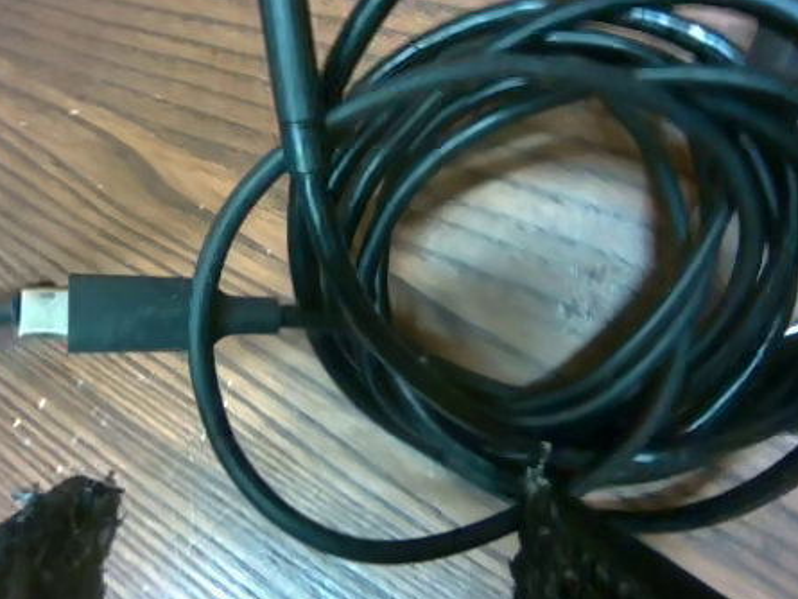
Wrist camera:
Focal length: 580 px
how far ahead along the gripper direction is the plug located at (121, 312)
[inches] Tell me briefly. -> 0.3 in in the pointing direction.
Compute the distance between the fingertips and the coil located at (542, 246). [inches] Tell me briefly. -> 3.1 in away.
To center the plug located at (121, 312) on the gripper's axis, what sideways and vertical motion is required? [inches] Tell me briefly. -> Roughly 1.2 in to the left and 1.2 in up.
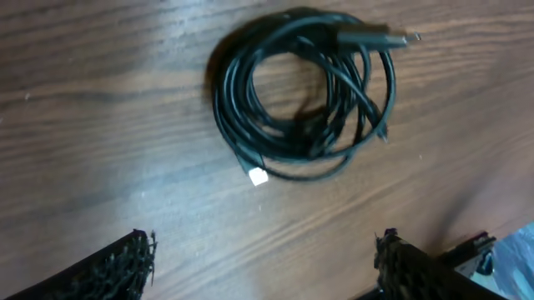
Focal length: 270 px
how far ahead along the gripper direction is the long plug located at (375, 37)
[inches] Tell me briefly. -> 2.1 in in the pointing direction.
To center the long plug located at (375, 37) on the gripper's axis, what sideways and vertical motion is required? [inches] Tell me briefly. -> Roughly 1.9 in to the right and 2.5 in up.
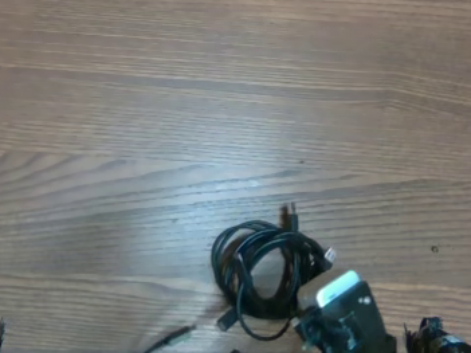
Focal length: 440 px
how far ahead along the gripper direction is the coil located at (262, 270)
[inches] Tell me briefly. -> 12.0 in in the pointing direction.
